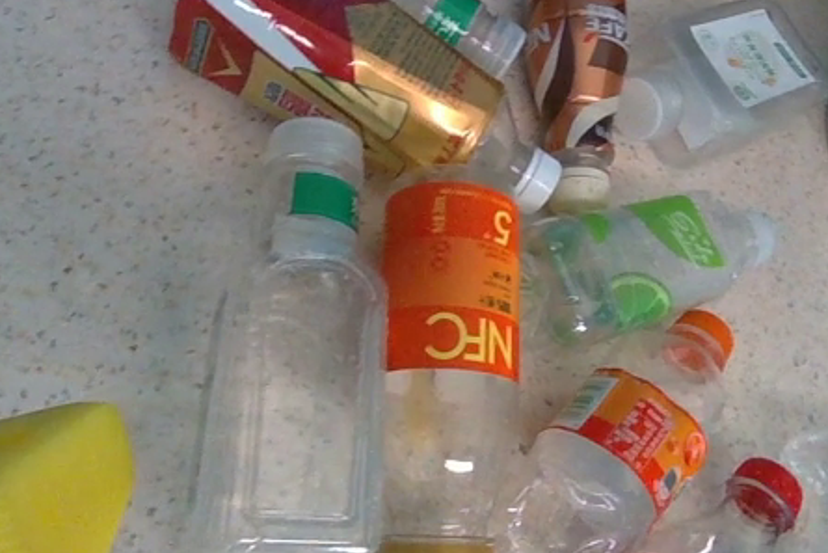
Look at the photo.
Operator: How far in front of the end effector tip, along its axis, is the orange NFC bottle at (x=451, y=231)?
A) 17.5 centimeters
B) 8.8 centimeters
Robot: A
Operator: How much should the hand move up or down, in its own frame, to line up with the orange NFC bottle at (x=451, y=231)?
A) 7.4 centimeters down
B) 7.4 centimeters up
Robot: A
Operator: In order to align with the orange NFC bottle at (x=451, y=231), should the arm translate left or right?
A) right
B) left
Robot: B
